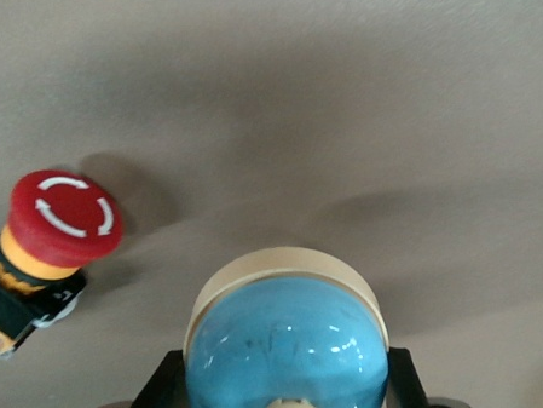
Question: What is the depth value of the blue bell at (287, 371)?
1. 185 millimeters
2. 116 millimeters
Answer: 2

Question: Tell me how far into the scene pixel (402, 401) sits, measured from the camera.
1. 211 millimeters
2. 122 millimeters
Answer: 2

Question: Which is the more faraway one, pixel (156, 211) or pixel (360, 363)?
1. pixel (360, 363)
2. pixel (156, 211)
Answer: 2

